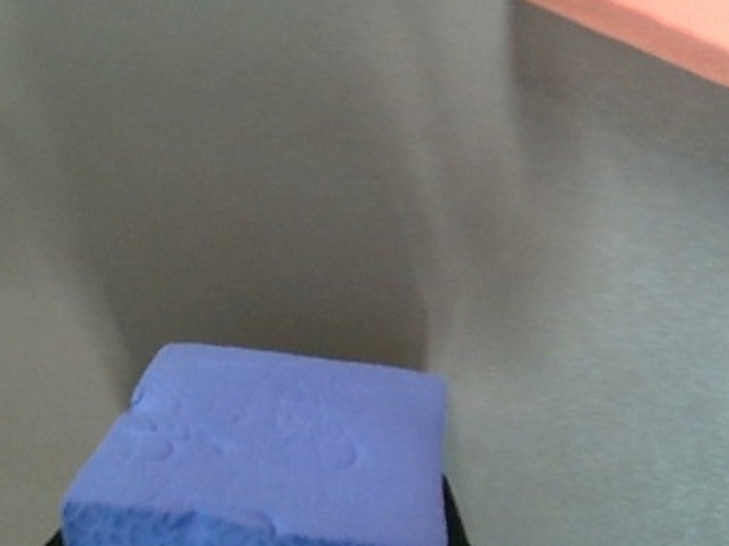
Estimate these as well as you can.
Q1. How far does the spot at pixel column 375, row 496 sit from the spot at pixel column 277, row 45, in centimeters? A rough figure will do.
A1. Around 9 centimeters

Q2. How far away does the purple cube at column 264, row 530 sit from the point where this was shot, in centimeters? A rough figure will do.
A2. Around 12 centimeters

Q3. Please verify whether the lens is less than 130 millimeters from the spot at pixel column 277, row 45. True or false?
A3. False

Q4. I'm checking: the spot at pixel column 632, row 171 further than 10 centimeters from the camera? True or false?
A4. True

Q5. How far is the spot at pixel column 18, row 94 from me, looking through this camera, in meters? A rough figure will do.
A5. Around 0.18 meters

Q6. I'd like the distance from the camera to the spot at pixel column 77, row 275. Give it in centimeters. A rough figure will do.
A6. Around 19 centimeters

